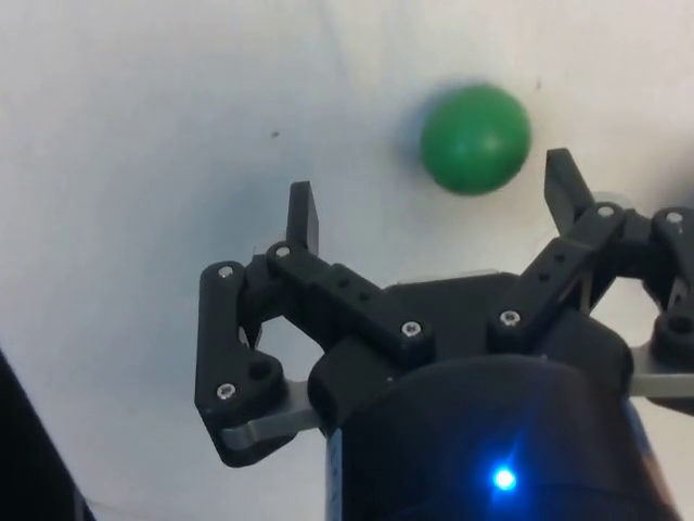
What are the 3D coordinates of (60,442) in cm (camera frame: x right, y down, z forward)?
(-19.8, 11.6, 45.6)

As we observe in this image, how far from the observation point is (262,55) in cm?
27.0

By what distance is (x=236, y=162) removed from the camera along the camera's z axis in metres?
0.303

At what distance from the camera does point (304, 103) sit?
0.929ft

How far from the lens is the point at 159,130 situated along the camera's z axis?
29.4 centimetres

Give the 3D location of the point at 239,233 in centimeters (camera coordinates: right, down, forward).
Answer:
(-5.5, -1.9, 33.1)

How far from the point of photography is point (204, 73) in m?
0.276

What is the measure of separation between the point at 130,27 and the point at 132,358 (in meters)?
0.203

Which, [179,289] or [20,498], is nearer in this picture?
[179,289]

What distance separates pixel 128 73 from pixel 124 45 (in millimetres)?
12

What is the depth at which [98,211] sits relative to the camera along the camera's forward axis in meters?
0.325

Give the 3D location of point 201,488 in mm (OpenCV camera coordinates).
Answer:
(-110, 160, 491)

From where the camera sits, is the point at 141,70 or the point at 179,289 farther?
the point at 179,289

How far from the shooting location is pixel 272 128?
0.291m

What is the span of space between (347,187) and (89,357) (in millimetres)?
199

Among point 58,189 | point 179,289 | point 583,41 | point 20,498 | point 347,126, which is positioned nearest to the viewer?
point 583,41

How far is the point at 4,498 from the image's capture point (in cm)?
51.0

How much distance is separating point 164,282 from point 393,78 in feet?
0.545

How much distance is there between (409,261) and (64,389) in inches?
9.34

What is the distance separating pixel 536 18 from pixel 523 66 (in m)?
0.019

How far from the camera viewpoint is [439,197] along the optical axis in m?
0.313

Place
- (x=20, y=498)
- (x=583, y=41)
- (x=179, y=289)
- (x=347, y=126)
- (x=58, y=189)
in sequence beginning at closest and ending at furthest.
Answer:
1. (x=583, y=41)
2. (x=347, y=126)
3. (x=58, y=189)
4. (x=179, y=289)
5. (x=20, y=498)

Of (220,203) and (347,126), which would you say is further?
(220,203)
